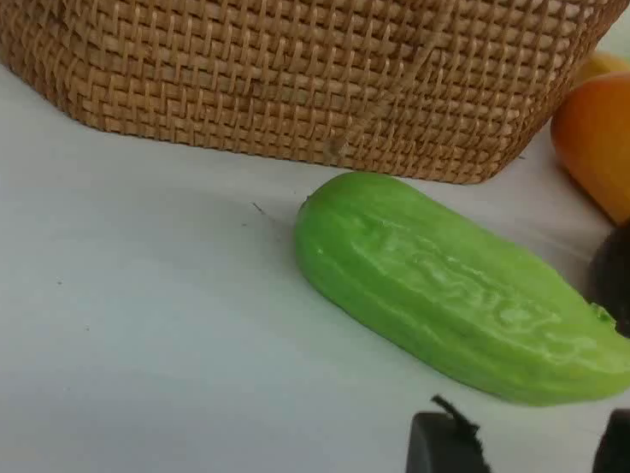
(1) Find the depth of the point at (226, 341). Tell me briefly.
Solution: Roughly 10.1 in from the viewpoint.
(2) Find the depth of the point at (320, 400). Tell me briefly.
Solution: Roughly 10.0 in from the viewpoint.
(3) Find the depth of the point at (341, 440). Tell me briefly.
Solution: Roughly 9.6 in from the viewpoint.
